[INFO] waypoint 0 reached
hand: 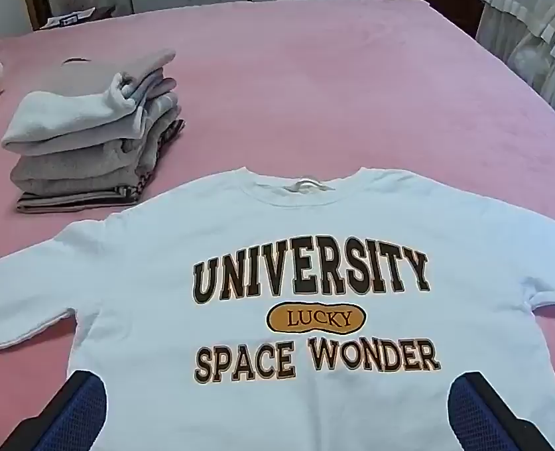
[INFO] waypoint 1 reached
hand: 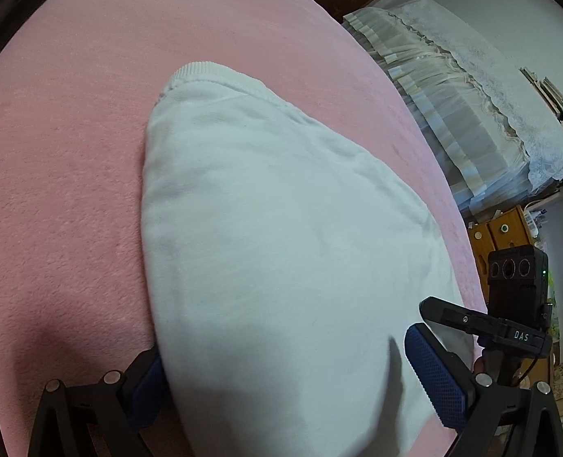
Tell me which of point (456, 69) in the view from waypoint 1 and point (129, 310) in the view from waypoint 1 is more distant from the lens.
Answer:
point (456, 69) in the view from waypoint 1
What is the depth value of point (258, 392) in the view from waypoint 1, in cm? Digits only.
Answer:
7.3
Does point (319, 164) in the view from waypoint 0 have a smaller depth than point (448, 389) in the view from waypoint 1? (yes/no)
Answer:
No.
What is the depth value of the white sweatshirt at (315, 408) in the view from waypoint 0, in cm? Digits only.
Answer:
32.6
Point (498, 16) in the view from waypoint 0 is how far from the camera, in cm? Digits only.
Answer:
162.4
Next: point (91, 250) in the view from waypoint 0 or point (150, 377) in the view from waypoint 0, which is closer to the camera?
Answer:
point (150, 377) in the view from waypoint 0
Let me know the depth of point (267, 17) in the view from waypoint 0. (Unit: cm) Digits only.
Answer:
129.2
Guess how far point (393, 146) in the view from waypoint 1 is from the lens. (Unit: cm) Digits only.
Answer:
32.6
